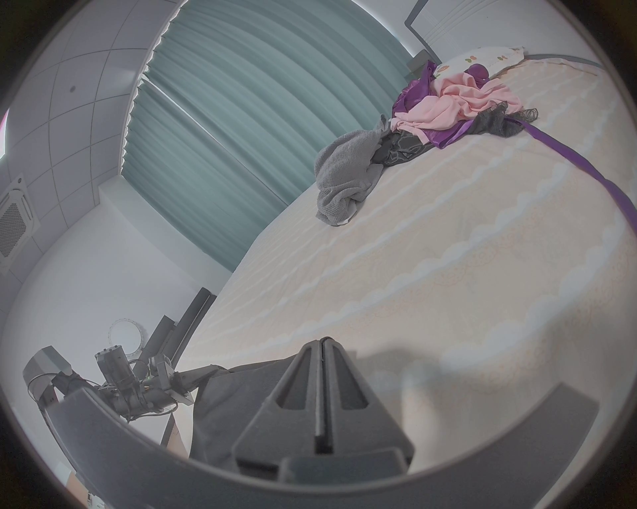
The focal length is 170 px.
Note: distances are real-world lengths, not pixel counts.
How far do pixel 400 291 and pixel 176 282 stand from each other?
2872mm

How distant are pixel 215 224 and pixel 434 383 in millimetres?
2426

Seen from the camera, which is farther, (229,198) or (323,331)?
(229,198)

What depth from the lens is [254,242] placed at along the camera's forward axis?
56.68 inches

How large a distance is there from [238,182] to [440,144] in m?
1.809

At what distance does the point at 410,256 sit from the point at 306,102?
4.985 ft

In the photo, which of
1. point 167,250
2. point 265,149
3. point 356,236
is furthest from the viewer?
point 167,250

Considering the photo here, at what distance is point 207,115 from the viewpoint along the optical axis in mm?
1158

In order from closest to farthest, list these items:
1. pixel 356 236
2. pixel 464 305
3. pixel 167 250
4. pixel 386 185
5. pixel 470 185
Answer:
pixel 464 305 → pixel 470 185 → pixel 356 236 → pixel 386 185 → pixel 167 250

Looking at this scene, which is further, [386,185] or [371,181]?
[371,181]

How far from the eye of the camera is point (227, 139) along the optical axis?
1.311m

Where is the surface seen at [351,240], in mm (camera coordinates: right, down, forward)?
(50, -21, 257)

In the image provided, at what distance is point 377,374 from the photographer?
104 millimetres

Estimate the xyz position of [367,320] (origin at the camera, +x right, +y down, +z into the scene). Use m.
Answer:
(0.044, 0.059, 0.144)

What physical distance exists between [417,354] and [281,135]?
164.3cm

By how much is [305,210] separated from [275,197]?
113.3 centimetres

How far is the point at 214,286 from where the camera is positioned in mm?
2296

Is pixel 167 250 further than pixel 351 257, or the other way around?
pixel 167 250

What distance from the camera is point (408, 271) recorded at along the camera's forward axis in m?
0.145

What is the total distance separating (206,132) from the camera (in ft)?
4.163

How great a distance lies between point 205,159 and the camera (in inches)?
57.28

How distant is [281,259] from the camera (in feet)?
1.491

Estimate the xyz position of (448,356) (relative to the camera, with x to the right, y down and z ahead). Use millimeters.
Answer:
(78, 61, 79)
